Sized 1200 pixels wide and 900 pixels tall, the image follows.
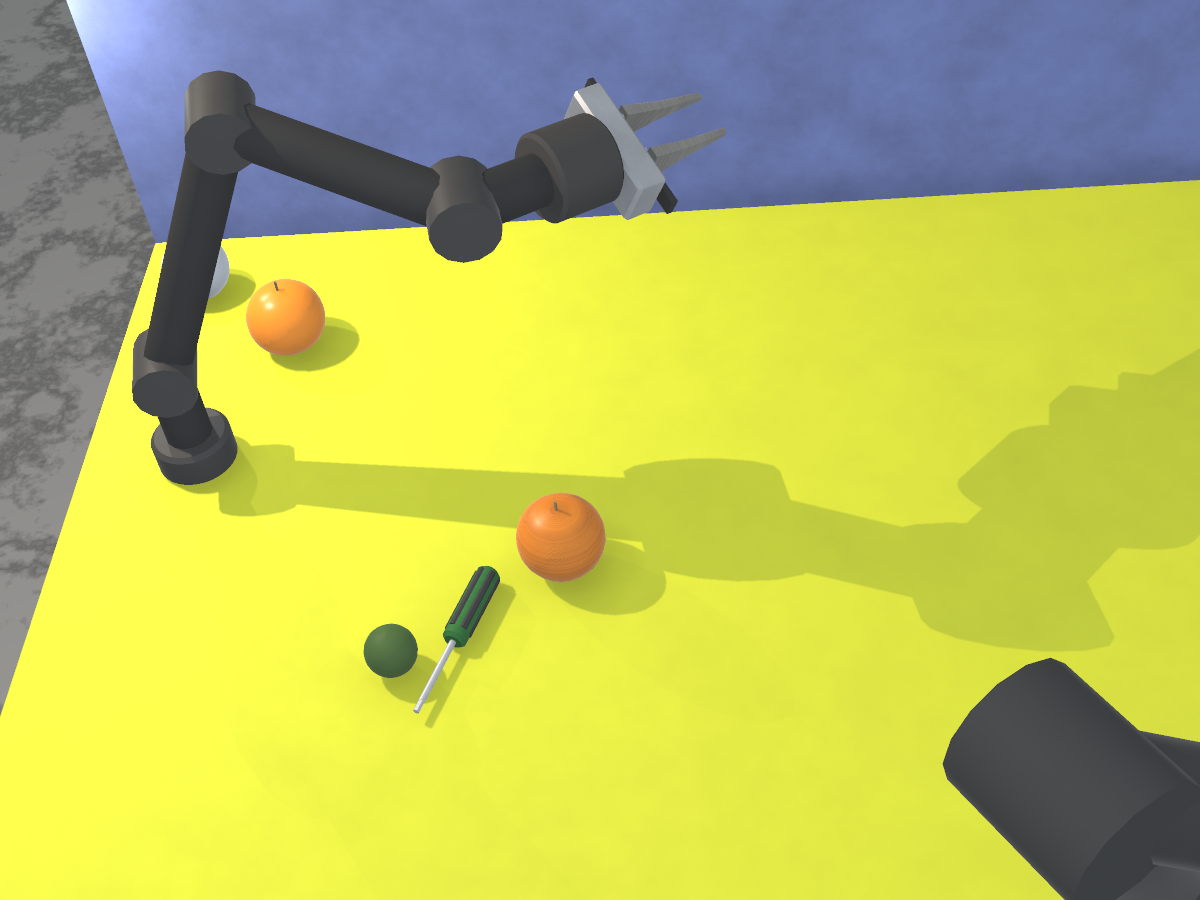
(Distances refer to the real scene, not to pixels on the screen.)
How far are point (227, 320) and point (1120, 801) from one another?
3.763 feet

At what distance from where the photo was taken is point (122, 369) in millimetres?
1606

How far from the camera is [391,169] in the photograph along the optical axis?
1.23 metres

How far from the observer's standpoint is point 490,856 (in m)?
1.20

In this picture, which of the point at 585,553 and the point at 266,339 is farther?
the point at 266,339

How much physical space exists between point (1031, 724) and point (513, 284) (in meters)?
0.99

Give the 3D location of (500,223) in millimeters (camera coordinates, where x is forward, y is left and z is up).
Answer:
(1215, 73, 167)

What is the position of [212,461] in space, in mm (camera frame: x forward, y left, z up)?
(1472, 346, -10)

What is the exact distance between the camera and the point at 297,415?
1537 mm

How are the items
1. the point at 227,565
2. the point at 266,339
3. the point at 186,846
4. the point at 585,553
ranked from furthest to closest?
the point at 266,339 > the point at 227,565 > the point at 585,553 > the point at 186,846

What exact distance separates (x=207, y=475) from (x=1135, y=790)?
3.205 feet

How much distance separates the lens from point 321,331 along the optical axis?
1581 millimetres

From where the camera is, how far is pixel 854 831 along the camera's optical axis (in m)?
1.18

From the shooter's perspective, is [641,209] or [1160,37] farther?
[1160,37]

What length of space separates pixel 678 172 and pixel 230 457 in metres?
0.54

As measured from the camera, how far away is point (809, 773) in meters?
1.22

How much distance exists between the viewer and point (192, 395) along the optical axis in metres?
1.42
